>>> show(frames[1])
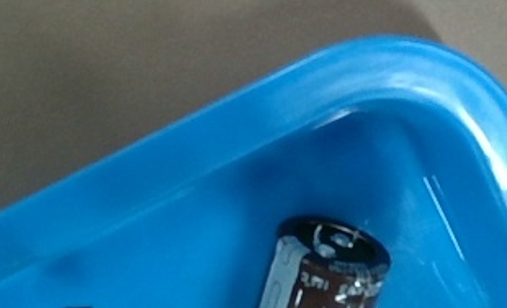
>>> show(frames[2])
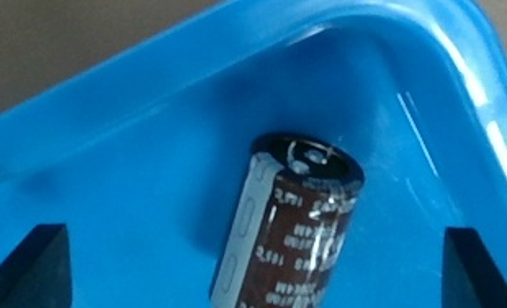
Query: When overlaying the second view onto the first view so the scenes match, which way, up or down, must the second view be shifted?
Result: Down
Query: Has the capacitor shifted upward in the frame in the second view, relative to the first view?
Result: Yes
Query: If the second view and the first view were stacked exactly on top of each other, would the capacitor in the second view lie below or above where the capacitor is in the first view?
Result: Above
